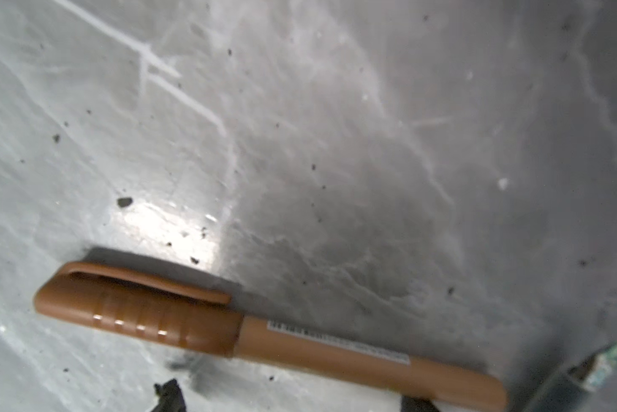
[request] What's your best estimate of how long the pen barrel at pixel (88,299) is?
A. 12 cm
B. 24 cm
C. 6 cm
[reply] C. 6 cm
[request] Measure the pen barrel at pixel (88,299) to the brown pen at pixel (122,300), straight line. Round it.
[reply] 1 cm.
